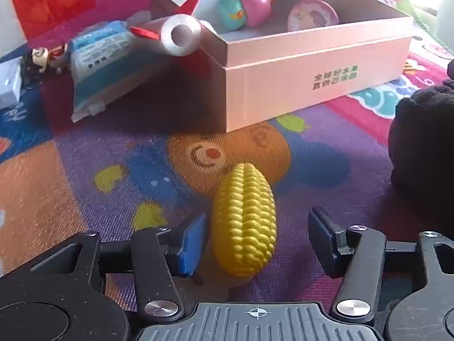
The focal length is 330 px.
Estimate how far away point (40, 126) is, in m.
0.23
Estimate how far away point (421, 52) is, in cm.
39.1
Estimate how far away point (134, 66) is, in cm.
24.5
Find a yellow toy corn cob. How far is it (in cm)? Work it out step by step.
Location: (244, 218)
Edges: (211, 221), (276, 221)
Size in the image = 276 - 211 = 65 px
Real size ≈ 2.7 cm
Distance = focal length * real size / size in the image = 330 * 2.7 / 65 = 13.7 cm
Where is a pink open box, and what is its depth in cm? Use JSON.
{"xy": [299, 74], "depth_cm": 23.5}
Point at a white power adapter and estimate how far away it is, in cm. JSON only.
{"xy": [1, 89], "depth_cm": 24.5}
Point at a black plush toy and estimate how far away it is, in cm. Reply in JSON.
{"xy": [452, 152], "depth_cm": 15.0}
